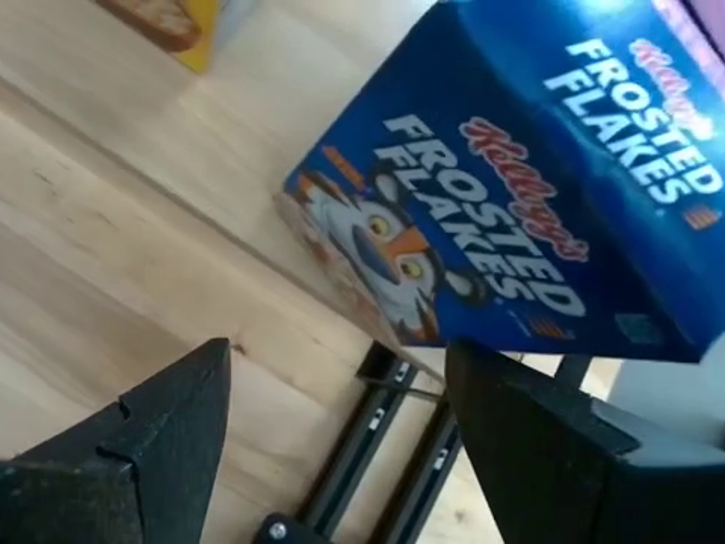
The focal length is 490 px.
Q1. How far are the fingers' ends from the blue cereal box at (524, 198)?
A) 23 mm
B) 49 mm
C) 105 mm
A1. B

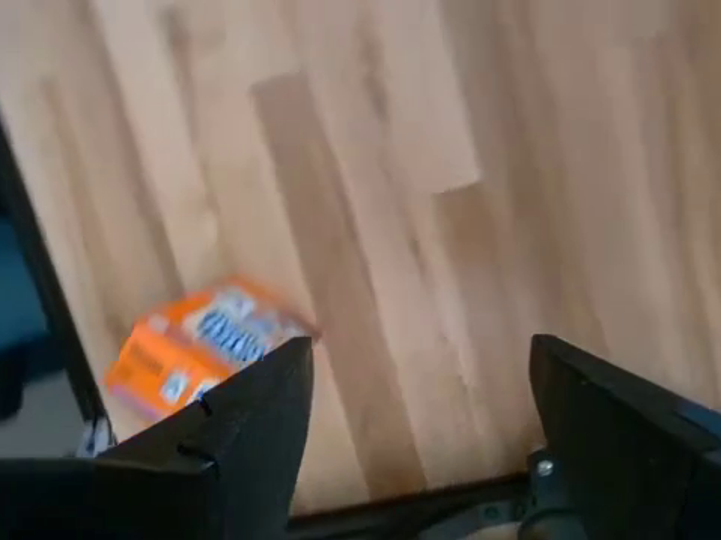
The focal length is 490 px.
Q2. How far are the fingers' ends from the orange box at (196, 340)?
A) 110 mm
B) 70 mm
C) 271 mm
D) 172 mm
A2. D

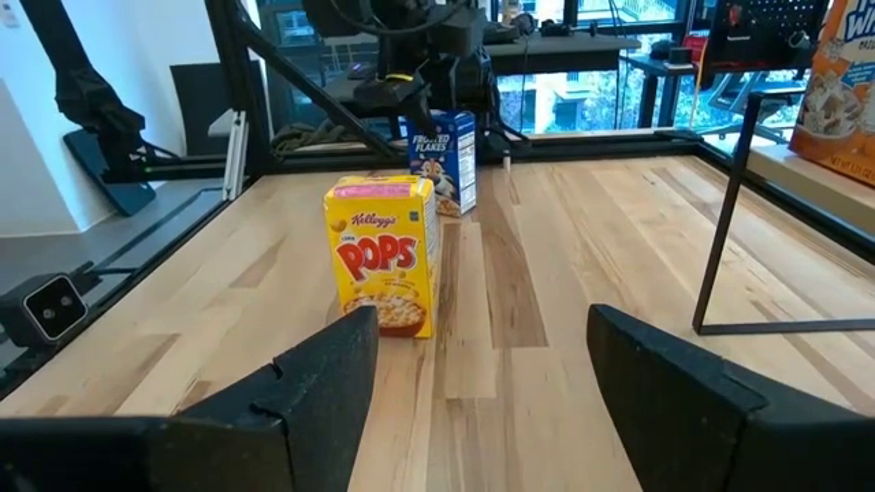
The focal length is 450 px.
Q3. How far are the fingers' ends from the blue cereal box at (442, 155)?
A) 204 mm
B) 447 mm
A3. B

